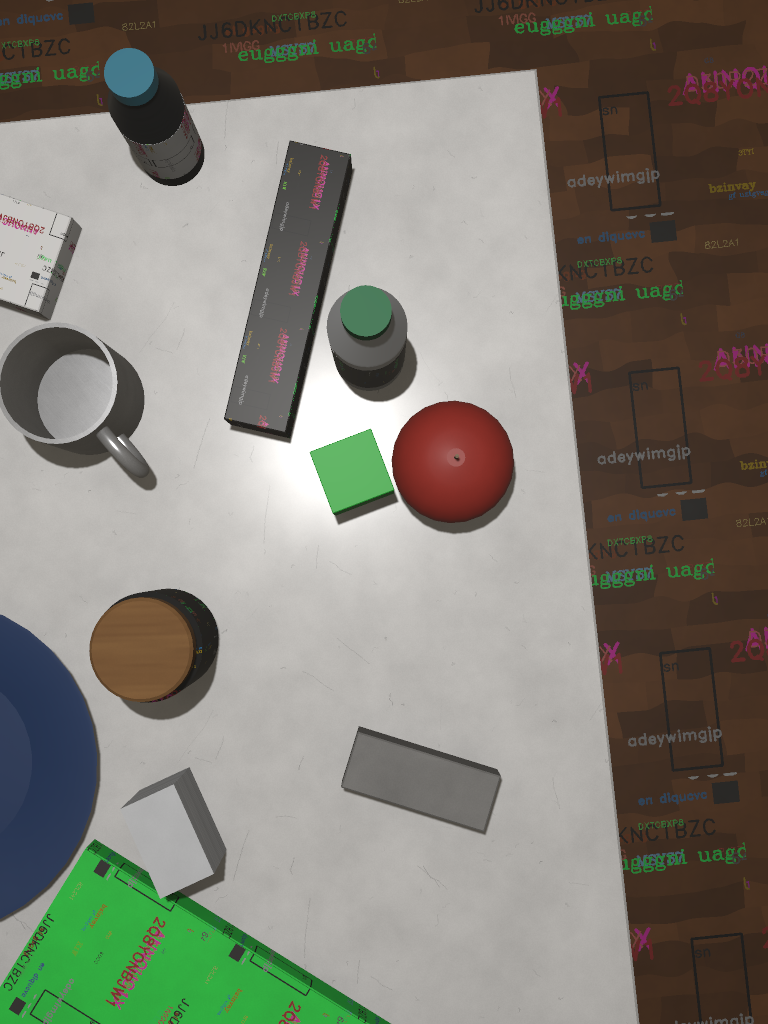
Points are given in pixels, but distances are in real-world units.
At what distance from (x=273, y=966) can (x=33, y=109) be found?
118.8 cm

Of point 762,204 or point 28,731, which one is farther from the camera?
point 762,204

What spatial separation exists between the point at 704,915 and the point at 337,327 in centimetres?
109.9

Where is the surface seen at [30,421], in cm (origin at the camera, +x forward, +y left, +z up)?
(76.0, 24.0, 6.2)

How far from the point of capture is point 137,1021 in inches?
29.87

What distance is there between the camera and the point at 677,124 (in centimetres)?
149.3

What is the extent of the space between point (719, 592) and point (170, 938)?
0.94 metres

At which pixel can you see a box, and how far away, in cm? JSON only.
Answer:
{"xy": [289, 289], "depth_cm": 76.4}

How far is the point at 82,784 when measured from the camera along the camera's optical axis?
773 millimetres

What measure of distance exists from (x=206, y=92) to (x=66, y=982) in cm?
114.8

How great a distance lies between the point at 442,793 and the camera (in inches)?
29.95

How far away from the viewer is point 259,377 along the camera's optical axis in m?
0.76

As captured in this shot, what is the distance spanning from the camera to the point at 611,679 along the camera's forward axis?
1.47 meters

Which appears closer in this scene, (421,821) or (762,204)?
(421,821)

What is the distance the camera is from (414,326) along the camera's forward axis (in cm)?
79.9

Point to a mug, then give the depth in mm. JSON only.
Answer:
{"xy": [73, 393], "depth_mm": 794}

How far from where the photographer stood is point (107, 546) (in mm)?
794

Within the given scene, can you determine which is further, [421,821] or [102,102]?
[102,102]

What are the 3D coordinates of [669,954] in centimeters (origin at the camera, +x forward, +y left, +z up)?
(145.3, -37.1, -57.5)
